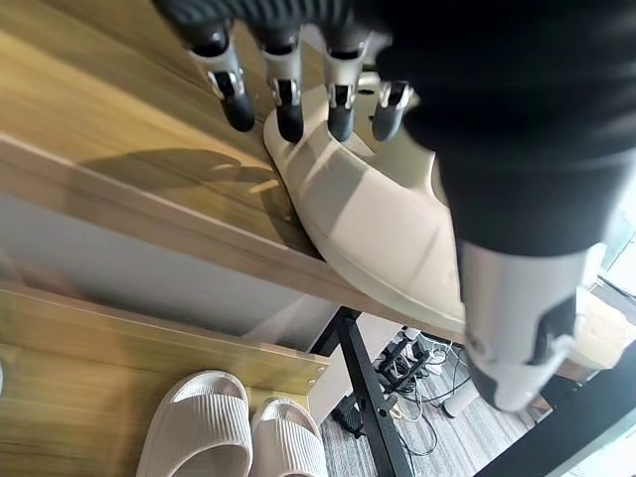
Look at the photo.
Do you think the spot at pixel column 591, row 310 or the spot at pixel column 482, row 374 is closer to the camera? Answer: the spot at pixel column 482, row 374
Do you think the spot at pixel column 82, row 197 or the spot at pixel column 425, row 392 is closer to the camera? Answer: the spot at pixel column 82, row 197
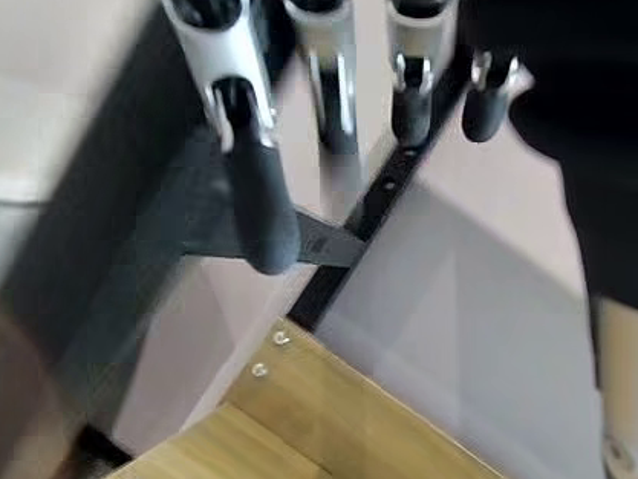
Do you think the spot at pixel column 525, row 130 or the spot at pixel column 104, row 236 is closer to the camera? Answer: the spot at pixel column 525, row 130
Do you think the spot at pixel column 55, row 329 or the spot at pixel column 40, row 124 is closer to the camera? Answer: the spot at pixel column 55, row 329
